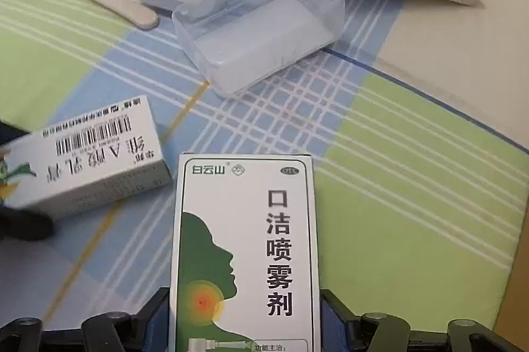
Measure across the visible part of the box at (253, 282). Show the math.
Physical span ≈ 4.9 cm
Edges: (170, 281), (318, 283)
Span in pixels = √((318 - 170)² + (283 - 281)²) = 148 px
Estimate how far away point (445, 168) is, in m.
0.193
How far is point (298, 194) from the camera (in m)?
0.143
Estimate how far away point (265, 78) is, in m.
0.213
